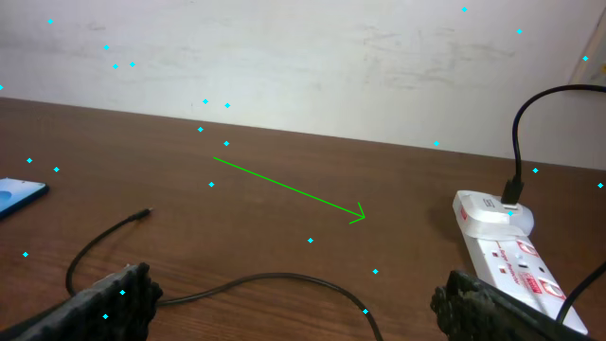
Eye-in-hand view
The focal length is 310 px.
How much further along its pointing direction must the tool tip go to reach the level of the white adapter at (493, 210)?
Around 0.209 meters
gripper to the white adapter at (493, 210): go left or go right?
Right
